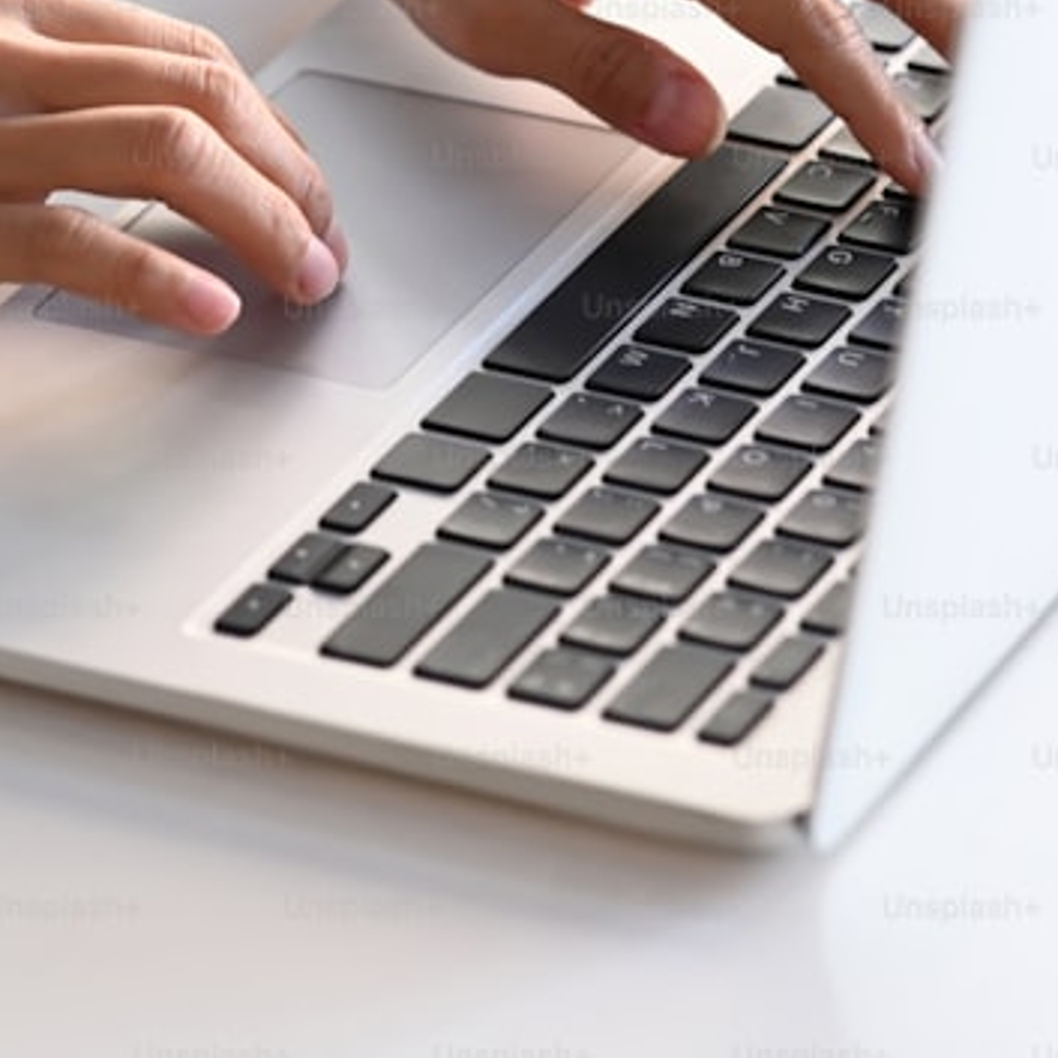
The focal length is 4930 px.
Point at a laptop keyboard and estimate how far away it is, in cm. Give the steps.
Position in the image: (648, 448)
Endpoints: (439, 681), (948, 76)
Size in pixels = √((948 - 439)² + (681 - 76)²) = 791 px
Physical size ≈ 15.7 cm
Distance from the camera = focal length · physical size / size in pixels = 4930 · 15.7 / 791 = 97.9 cm
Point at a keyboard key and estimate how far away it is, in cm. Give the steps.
Position in the image: (633, 262)
Endpoints: (514, 373), (759, 151)
Size in pixels = √((759 - 514)² + (373 - 151)²) = 331 px
Physical size ≈ 7.0 cm
Distance from the camera = focal length · physical size / size in pixels = 4930 · 7.0 / 331 = 104.3 cm
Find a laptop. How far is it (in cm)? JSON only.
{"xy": [789, 319], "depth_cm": 102.2}
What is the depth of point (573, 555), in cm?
95.4
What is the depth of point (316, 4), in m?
1.17
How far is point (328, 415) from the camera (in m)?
1.00
